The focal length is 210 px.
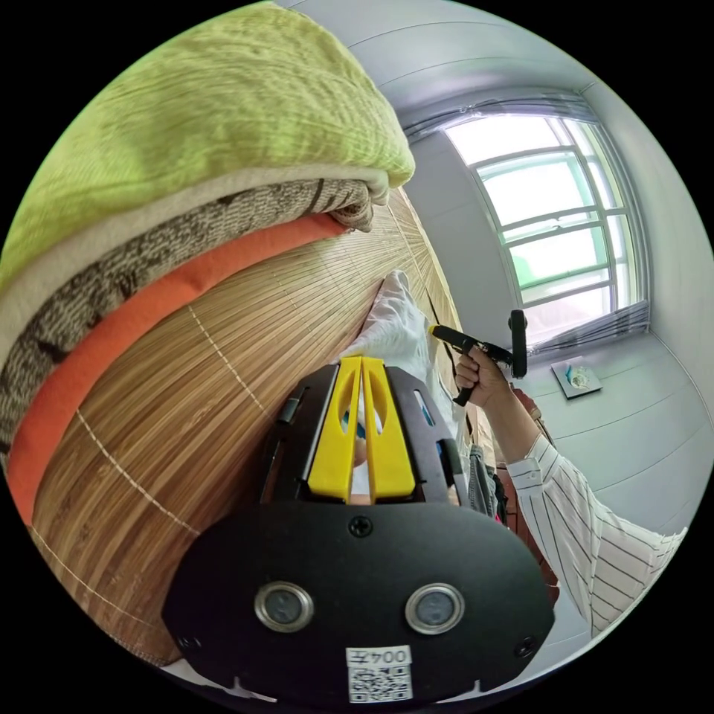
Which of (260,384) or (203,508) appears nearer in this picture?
(203,508)

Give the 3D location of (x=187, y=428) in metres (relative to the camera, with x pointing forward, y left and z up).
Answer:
(0.121, 0.128, -0.048)

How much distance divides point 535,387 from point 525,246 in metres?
2.210

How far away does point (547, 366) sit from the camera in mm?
2780

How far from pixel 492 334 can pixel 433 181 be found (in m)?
2.616

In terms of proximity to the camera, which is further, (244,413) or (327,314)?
(327,314)

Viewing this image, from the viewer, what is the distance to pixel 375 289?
0.426m

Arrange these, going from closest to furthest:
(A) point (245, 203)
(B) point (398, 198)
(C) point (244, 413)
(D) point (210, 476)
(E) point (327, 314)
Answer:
(A) point (245, 203) < (D) point (210, 476) < (C) point (244, 413) < (E) point (327, 314) < (B) point (398, 198)

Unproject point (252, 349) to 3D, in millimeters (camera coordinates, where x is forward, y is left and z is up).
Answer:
(183, 100, 13)

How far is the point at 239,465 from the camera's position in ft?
0.482

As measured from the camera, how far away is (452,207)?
7.817ft

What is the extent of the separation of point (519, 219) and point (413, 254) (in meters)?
2.864

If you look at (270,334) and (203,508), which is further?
(270,334)

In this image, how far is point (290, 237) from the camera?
0.209 meters

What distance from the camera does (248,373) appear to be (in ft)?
0.574

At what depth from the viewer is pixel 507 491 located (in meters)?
1.498

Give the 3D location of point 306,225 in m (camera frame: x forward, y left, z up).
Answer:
(0.223, 0.064, 0.170)

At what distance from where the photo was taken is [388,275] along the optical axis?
477 millimetres

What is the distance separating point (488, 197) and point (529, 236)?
2.756 ft

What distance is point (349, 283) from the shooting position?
338mm

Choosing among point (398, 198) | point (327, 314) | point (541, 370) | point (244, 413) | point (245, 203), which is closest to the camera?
point (245, 203)

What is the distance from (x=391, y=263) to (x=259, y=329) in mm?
488

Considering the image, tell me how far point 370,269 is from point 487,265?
320.3cm
